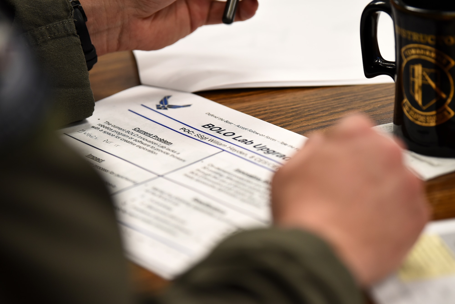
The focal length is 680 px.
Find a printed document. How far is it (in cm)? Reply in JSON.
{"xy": [180, 171], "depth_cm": 45.3}
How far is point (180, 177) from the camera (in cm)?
44.5
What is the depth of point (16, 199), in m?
0.288
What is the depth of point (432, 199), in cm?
41.4
